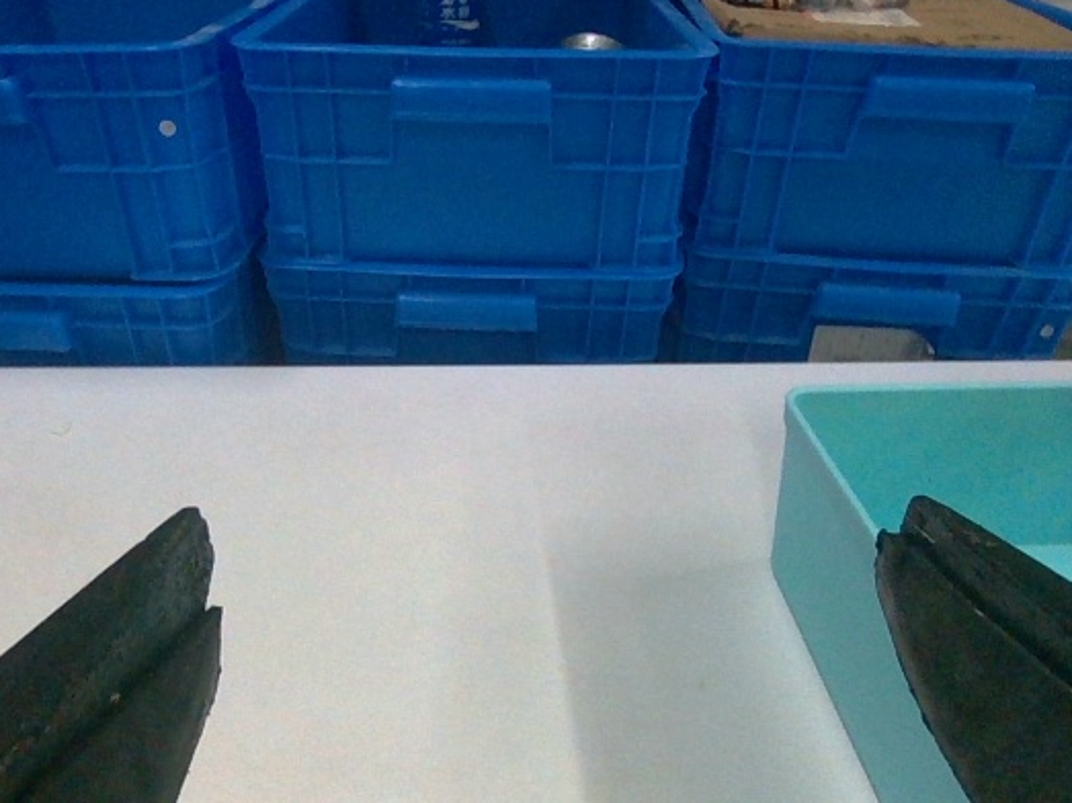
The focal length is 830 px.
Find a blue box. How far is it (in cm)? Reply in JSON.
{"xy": [513, 152], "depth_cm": 56.0}
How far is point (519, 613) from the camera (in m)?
0.40
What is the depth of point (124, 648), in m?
0.08
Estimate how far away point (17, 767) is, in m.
0.06
